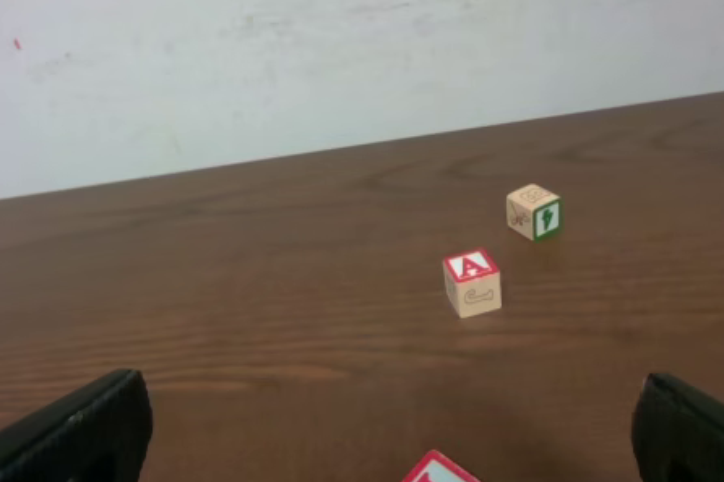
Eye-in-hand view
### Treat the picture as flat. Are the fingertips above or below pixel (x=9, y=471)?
Above.

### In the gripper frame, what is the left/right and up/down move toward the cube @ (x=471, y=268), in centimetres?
Right: 5.5 centimeters, then down: 11.3 centimeters.

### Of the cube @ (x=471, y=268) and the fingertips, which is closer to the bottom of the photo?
The fingertips.

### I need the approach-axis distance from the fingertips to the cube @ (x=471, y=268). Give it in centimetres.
~22.3 centimeters.

